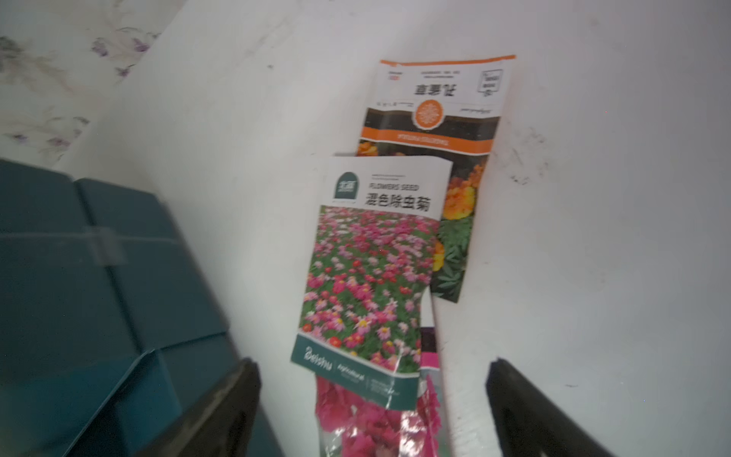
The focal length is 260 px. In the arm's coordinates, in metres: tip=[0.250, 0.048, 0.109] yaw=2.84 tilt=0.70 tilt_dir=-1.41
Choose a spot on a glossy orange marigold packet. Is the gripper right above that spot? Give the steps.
Glossy orange marigold packet: pixel (454, 118)
Spot straight below the gripper: (415, 322)
Offset right in the picture ≈ 0.034 m
Offset up in the picture ≈ 0.146 m
Picture right, in the arm's axes = (cos(yaw), sin(yaw)) = (cos(2.84), sin(2.84)) = (-0.955, 0.297)
Picture up, in the arm's axes = (-sin(yaw), cos(yaw)) = (-0.297, -0.955)
Move = offset right · picture right + offset up · picture up = 0.034 · (-0.955, 0.297) + 0.146 · (-0.297, -0.955) = (-0.076, -0.129) m
Target = tip + move = (0.250, 0.048) + (-0.076, -0.129) = (0.174, -0.081) m
Distance to move = √((-0.076)² + (-0.129)²) = 0.150 m
Lined up (within 0.02 m)? 0.150 ≥ 0.02, so no
